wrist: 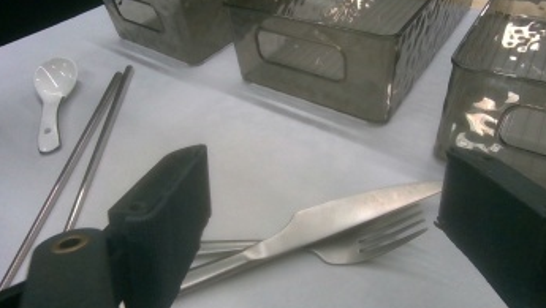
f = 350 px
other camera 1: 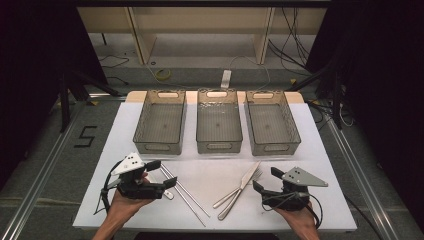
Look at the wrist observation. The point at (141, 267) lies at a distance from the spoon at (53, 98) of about 35.1 cm.
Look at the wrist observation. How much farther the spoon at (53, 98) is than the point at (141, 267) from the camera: 28.3 cm.
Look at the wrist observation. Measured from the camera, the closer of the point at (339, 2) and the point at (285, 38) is the point at (285, 38).
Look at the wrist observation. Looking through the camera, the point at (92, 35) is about 45.3 cm away.
